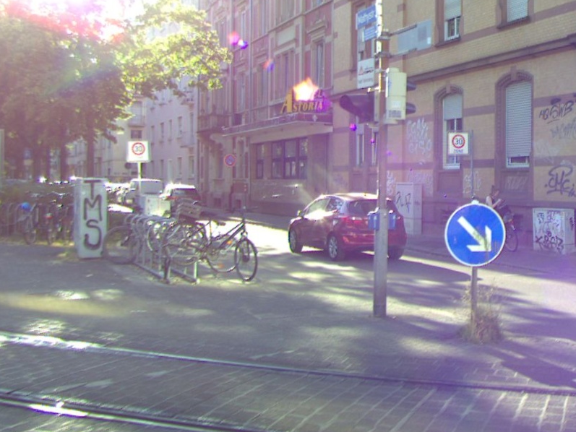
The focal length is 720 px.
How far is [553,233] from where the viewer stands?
1603 centimetres

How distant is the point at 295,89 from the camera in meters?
32.0

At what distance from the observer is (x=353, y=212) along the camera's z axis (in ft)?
50.7

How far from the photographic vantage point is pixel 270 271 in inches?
542

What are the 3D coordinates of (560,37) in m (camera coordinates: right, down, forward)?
(6.39, -4.03, 15.92)

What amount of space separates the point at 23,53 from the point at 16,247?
11.8 m

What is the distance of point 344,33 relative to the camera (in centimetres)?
2738

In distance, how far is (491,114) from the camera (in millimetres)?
18909

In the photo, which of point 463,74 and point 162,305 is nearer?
point 162,305

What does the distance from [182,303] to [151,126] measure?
184ft

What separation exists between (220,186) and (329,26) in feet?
55.7

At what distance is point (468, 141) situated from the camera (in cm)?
1924

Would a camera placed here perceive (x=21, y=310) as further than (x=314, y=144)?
No

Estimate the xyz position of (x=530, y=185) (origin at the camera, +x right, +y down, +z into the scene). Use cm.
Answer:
(613, -73, 1742)

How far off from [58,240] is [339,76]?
12400 millimetres

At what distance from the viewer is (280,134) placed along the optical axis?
34.2m

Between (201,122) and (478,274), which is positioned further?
(201,122)

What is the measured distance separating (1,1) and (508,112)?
82.1ft

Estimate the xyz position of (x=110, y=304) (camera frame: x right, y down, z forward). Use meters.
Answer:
(-2.21, 1.08, 9.91)

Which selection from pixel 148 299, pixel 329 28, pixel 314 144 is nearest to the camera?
pixel 148 299

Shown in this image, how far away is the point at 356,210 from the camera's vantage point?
51.0ft

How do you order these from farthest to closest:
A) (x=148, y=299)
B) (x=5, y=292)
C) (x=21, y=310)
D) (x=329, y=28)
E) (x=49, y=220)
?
(x=329, y=28)
(x=49, y=220)
(x=5, y=292)
(x=148, y=299)
(x=21, y=310)

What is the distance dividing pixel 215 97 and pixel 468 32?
87.8ft
